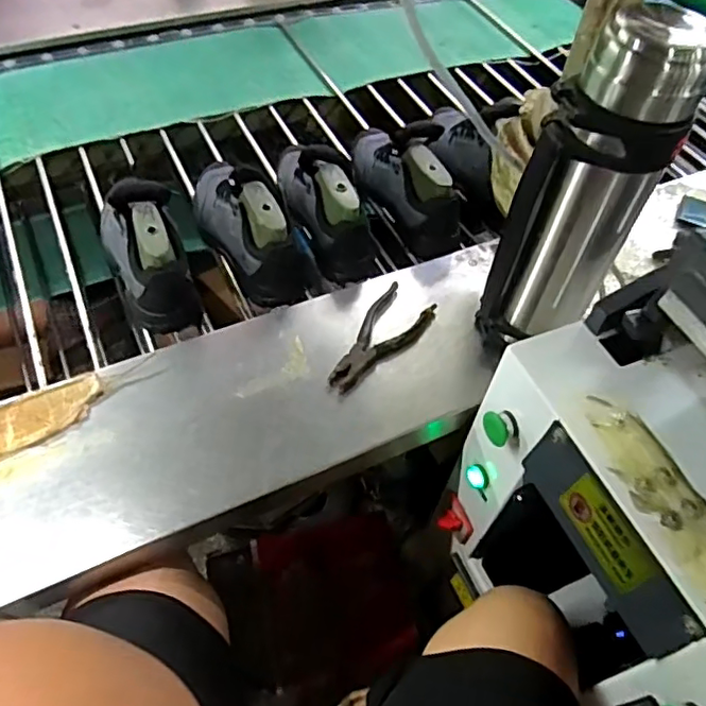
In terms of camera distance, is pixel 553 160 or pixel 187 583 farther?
pixel 187 583

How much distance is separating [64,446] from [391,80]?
3.399 feet

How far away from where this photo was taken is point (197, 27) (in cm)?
142.6

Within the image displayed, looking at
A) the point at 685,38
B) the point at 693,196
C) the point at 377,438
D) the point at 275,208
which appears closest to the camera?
the point at 685,38

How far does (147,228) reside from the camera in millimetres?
785

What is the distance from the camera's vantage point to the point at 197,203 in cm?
95.6

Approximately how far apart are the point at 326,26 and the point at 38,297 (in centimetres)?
91.6

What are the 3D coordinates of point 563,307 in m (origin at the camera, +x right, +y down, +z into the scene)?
(0.258, -0.056, 0.751)

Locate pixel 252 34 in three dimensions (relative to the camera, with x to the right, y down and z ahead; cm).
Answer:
(-23.1, -73.1, 140.9)

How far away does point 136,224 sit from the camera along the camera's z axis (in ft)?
2.62

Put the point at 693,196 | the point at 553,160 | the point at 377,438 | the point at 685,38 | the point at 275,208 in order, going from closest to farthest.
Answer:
the point at 685,38, the point at 553,160, the point at 377,438, the point at 275,208, the point at 693,196

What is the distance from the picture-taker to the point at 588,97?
0.56 metres

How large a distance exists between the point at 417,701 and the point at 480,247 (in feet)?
2.05

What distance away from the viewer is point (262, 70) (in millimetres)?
1294

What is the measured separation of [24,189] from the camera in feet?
4.75

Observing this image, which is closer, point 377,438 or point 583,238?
point 583,238

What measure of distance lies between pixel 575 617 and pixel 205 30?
4.647 ft

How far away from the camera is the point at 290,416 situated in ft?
2.41

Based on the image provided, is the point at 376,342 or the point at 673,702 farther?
the point at 376,342

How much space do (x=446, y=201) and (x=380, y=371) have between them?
0.964 feet

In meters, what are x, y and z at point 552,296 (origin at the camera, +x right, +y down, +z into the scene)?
(0.242, -0.068, 0.741)

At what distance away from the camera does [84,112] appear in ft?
3.90

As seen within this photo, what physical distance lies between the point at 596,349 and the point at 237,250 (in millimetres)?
501
